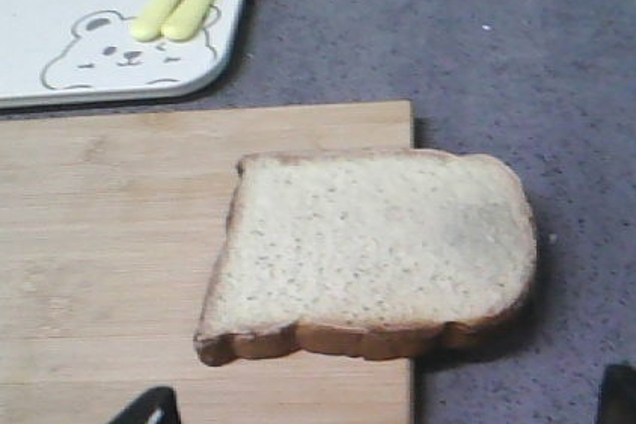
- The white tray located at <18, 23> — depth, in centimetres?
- The white tray located at <18, 23> sits about 53.5 centimetres away.
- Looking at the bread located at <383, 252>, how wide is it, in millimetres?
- Best guess: 135 millimetres.
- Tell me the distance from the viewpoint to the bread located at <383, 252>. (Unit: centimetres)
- Looks like 31.3 centimetres.
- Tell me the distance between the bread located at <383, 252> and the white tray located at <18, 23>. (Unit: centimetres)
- My estimate is 37.7 centimetres.
